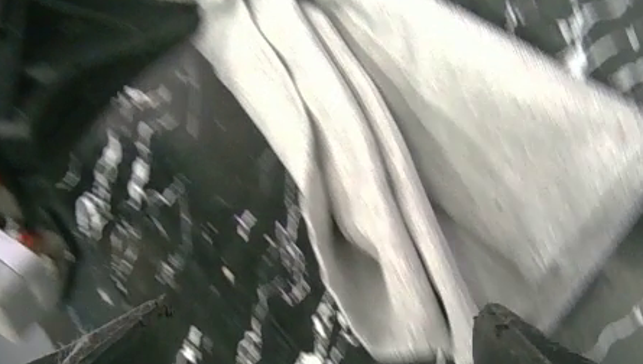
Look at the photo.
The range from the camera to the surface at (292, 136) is 0.269 m.
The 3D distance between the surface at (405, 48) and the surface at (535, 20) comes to 0.046 m.
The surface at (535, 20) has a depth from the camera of 0.215 m.
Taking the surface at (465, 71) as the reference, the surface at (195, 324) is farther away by 0.160 m.
